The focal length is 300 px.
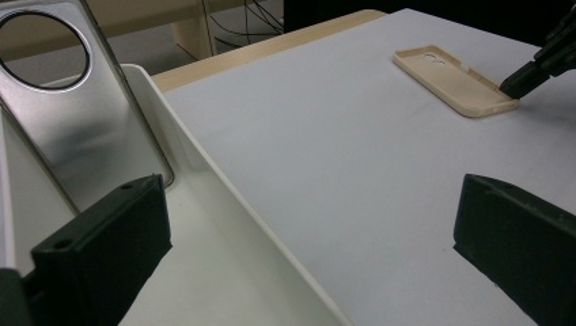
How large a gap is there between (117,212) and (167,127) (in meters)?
0.18

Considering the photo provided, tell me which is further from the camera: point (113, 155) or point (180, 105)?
point (180, 105)

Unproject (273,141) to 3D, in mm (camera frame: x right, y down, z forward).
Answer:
(-15, -23, 315)

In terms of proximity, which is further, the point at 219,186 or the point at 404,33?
the point at 404,33

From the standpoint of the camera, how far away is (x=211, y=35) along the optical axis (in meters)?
1.70

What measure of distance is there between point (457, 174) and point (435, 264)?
10.7 centimetres

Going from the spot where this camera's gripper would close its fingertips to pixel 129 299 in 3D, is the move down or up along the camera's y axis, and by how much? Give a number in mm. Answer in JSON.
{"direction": "down", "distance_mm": 26}

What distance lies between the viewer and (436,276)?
210mm

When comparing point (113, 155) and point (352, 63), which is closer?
point (113, 155)

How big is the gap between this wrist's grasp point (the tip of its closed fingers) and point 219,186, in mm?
72

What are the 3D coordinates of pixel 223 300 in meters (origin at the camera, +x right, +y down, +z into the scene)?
(-0.044, 0.094, 0.201)

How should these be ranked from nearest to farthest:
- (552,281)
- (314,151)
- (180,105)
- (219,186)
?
(552,281)
(219,186)
(314,151)
(180,105)

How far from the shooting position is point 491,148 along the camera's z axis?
0.31m

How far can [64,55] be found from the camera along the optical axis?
6.837 ft

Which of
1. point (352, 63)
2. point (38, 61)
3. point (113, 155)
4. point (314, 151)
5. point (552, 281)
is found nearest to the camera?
point (552, 281)

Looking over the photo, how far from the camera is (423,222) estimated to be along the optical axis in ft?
0.80

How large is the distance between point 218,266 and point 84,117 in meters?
0.15

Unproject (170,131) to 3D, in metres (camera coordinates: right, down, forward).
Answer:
(-0.092, -0.025, 0.230)

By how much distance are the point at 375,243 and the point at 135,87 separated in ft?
0.77

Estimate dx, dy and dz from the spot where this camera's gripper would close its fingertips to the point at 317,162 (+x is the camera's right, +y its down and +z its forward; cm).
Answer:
(2.0, -0.8, 17.9)

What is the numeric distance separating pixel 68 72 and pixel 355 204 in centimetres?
236.5

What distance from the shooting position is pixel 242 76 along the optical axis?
1.368 feet

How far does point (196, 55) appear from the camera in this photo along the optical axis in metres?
1.91

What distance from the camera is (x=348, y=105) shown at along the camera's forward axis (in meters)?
0.37

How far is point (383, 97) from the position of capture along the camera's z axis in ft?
1.25

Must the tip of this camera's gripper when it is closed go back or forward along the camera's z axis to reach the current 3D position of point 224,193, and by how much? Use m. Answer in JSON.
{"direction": "forward", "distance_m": 0.049}

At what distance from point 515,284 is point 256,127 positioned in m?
0.29
